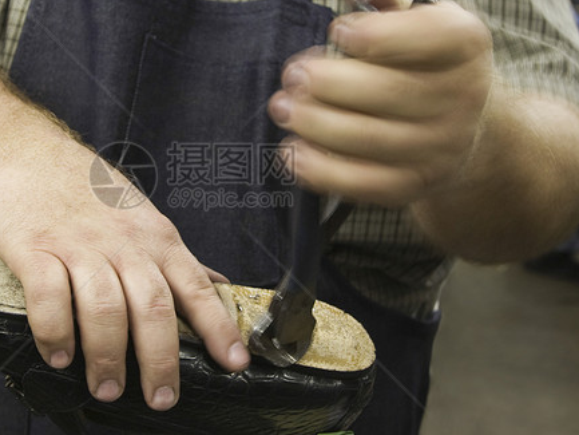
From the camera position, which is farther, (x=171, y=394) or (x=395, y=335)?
(x=395, y=335)

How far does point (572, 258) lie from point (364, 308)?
3835mm

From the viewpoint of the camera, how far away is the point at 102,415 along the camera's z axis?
0.63 metres

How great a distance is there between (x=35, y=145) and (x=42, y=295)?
6.9 inches

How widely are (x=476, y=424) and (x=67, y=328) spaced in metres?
2.67

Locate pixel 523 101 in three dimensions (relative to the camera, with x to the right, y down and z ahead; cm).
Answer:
(21, -11, 84)

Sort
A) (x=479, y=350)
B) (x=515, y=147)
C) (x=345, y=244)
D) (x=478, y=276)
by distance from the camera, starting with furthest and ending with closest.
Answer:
(x=478, y=276) → (x=479, y=350) → (x=345, y=244) → (x=515, y=147)

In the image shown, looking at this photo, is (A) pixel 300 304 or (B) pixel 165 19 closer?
(A) pixel 300 304

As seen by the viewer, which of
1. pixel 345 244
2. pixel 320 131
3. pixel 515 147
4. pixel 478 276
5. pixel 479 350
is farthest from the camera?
pixel 478 276

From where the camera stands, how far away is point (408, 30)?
492 mm

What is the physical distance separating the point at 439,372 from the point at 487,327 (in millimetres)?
528

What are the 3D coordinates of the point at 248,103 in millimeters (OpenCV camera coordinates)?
(-41, -113, 872)

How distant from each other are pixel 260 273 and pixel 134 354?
292mm

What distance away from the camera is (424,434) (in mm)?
2968

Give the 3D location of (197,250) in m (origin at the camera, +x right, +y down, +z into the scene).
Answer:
(-0.09, 0.03, 0.86)

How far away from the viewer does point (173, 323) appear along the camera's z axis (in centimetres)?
57

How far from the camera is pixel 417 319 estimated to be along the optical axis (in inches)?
38.9

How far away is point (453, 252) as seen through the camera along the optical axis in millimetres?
857

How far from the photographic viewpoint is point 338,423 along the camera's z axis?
638 mm

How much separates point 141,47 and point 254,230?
0.70 feet

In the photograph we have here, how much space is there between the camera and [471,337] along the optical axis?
3691mm

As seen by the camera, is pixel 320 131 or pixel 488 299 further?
pixel 488 299

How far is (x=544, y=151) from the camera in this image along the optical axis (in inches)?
32.5
